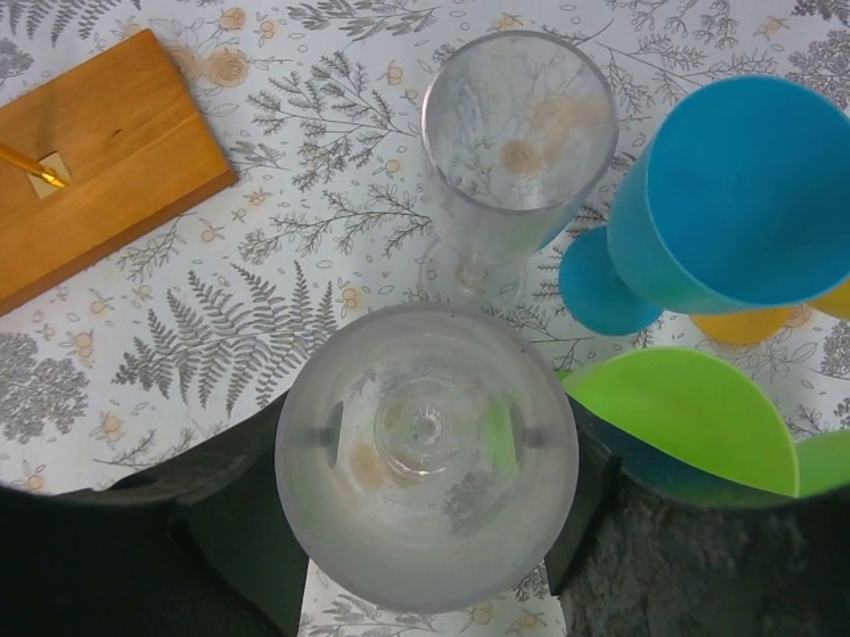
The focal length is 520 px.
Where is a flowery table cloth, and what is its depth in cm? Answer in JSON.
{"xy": [175, 337], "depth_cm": 34.7}
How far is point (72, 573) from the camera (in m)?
0.050
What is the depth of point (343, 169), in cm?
35.9
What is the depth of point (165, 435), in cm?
33.9
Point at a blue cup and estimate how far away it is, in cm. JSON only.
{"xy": [731, 211], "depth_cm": 24.6}
